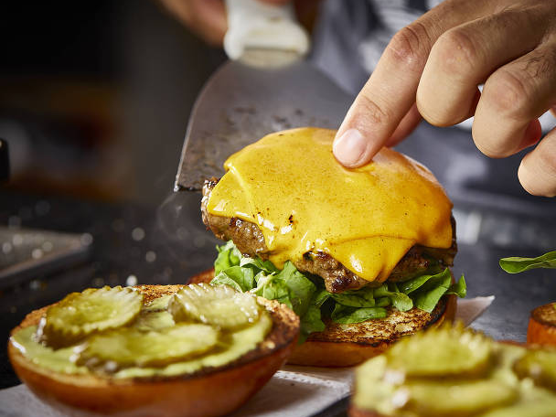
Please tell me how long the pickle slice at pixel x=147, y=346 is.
The length of the pickle slice at pixel x=147, y=346 is about 4.9 cm.
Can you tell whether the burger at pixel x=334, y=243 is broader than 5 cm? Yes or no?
Yes.
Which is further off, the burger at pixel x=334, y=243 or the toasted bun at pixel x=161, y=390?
Of the burger at pixel x=334, y=243 and the toasted bun at pixel x=161, y=390, the one sitting further away is the burger.
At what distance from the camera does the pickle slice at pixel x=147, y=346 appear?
The z-distance from the camera to the pickle slice at pixel x=147, y=346 is 35.5 cm.
